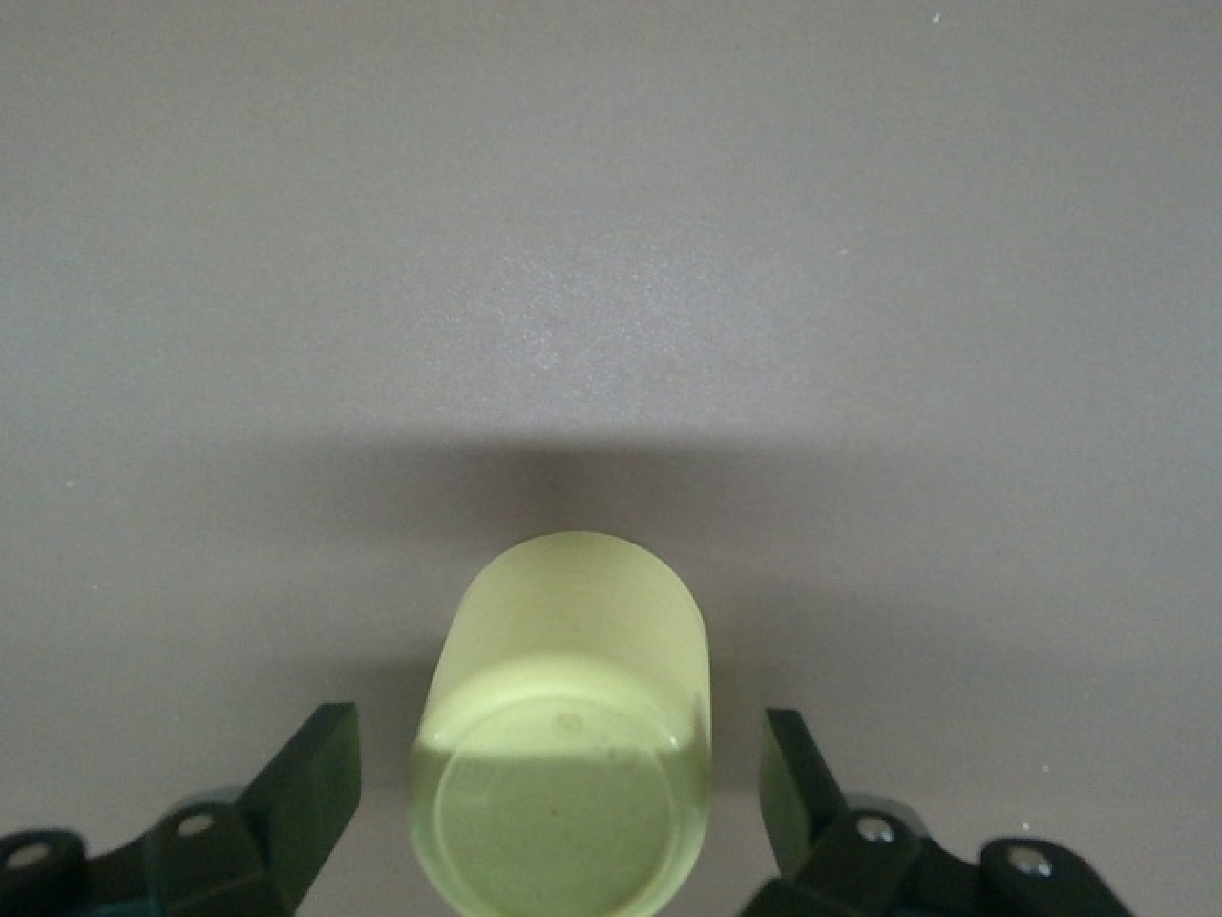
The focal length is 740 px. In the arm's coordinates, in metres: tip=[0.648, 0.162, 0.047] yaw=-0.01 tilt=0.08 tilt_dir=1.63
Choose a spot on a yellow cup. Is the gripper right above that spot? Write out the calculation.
Yellow cup: at (564, 736)
Where the gripper would land: (567, 730)
Offset right in the picture ~ 0.002 m
Offset up in the picture ~ 0.013 m
Picture right, in the arm's axes = (cos(yaw), sin(yaw)) = (cos(-0.01), sin(-0.01)) = (1.000, -0.010)
Picture up, in the arm's axes = (-sin(yaw), cos(yaw)) = (0.010, 1.000)
Move = offset right * picture right + offset up * picture up = 0.002 * (1.000, -0.010) + 0.013 * (0.010, 1.000) = (0.002, 0.013) m
Target = tip + move = (0.648, 0.162) + (0.002, 0.013) = (0.650, 0.175) m
Distance to move = sqrt(0.002**2 + 0.013**2) = 0.013 m
Lined up (within 0.02 m)? 0.013 < 0.02, so yes
